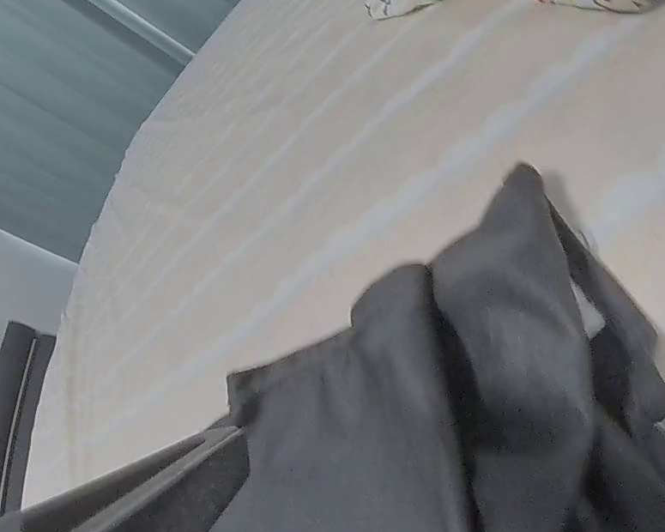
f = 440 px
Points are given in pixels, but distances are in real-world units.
Length of the straight line joining the spot at x=69, y=78 and the spot at x=191, y=32? No need to be exact.
0.58m.
Depth check: is the spot at x=441, y=141 in front of the spot at x=69, y=78 from the camera's point of view? Return a boolean.
True
Could you estimate how far the spot at x=191, y=32 is from the camera? No need to be exact.
1.52m.
Guess how far the spot at x=438, y=2 is from the lens. No need to be exact.
0.29m.
Compared with the spot at x=432, y=131, is the spot at x=58, y=194 farther from the camera? Return a boolean.
True
